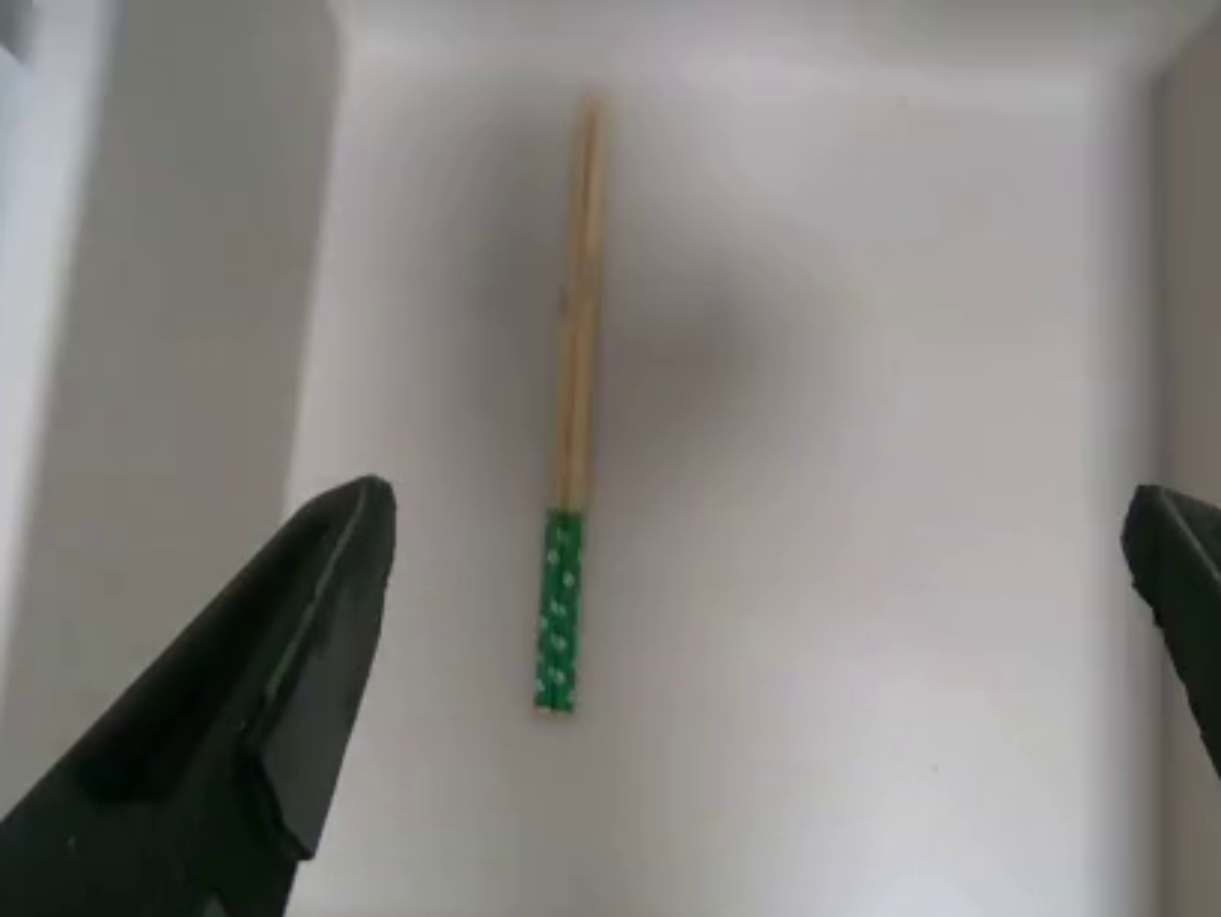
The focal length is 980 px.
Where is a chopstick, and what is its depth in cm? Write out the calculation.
Pixel: (558, 638)
Edges: (553, 716), (595, 98)
Span in the image = sqrt((595 - 553)^2 + (716 - 98)^2) = 619 px
Real span ≈ 23.4 cm
Distance = focal length * real span / span in the image = 980 * 23.4 / 619 = 37.0 cm
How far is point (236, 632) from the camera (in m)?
0.098
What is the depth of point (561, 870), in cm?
35.5
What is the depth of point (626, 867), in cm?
35.5
